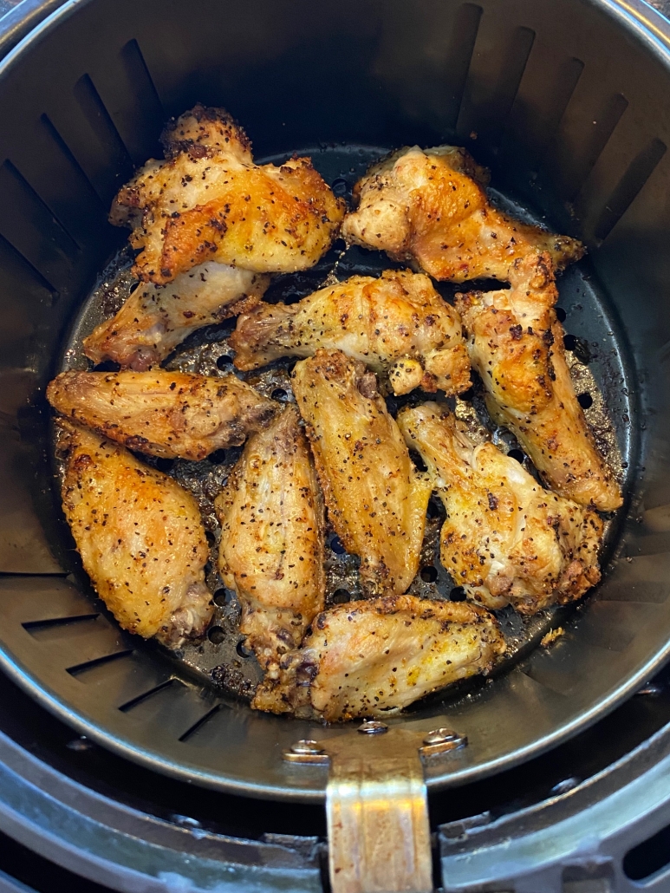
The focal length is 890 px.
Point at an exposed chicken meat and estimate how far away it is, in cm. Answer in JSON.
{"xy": [274, 540], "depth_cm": 28.9}
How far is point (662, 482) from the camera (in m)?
0.305
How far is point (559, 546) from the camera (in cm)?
28.6
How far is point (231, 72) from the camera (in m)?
0.310
